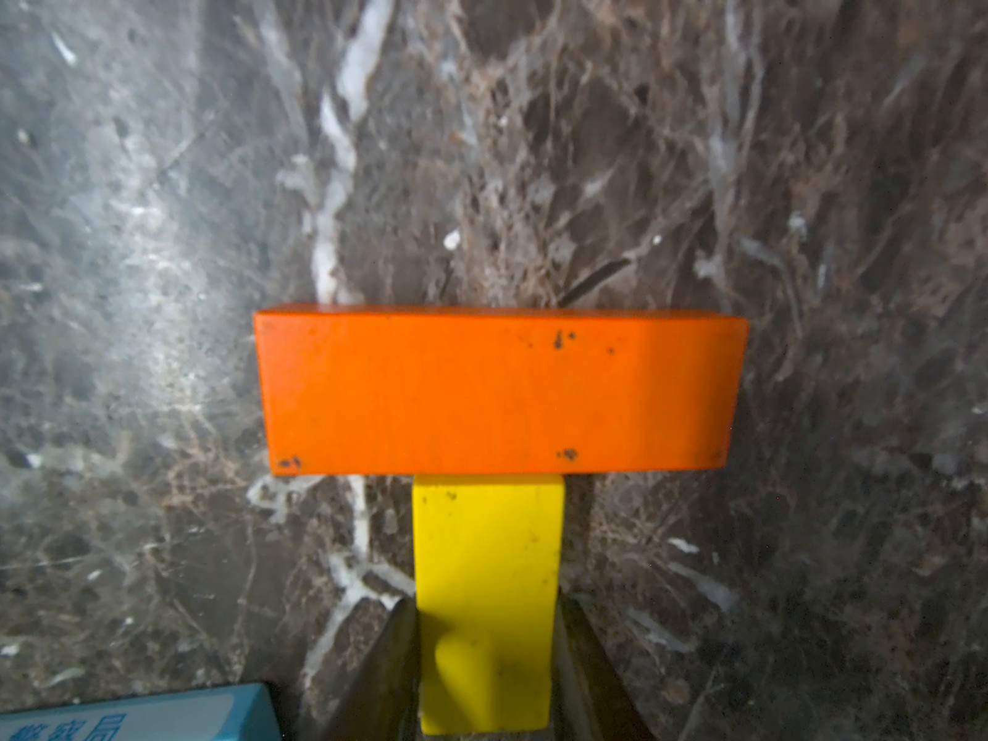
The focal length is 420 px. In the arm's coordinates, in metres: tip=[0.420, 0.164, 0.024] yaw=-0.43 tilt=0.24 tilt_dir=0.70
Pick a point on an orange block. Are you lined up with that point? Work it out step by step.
Orange block: at (502, 391)
Going straight down, the gripper lands at: (480, 618)
Error right in the image ≈ 0.003 m
Error up in the image ≈ 0.052 m
Image right, in the arm's axes = (cos(yaw), sin(yaw)) = (cos(-0.43), sin(-0.43)) = (0.909, -0.417)
Image up, in the arm's axes = (-sin(yaw), cos(yaw)) = (0.417, 0.909)
Move = error right * image right + error up * image up = 0.003 * (0.909, -0.417) + 0.052 * (0.417, 0.909) = (0.024, 0.046) m
Goal = tip + move = (0.420, 0.164) + (0.024, 0.046) = (0.444, 0.210) m
Length of the move = sqrt(0.024^2 + 0.046^2) = 0.052 m
Lined up (within 0.02 m)? 0.052 >= 0.02, so no
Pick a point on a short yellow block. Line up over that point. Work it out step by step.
Short yellow block: at (488, 545)
Going straight down, the gripper lands at: (480, 618)
Error right in the image ≈ 0.000 m
Error up in the image ≈ 0.023 m
Image right, in the arm's axes = (cos(yaw), sin(yaw)) = (cos(-0.43), sin(-0.43)) = (0.909, -0.417)
Image up, in the arm's axes = (-sin(yaw), cos(yaw)) = (0.417, 0.909)
Move = error right * image right + error up * image up = 0.000 * (0.909, -0.417) + 0.023 * (0.417, 0.909) = (0.010, 0.021) m
Goal = tip + move = (0.420, 0.164) + (0.010, 0.021) = (0.430, 0.185) m
Length of the move = sqrt(0.010^2 + 0.021^2) = 0.023 m
Lined up already (within 0.02 m)? 0.023 >= 0.02, so no
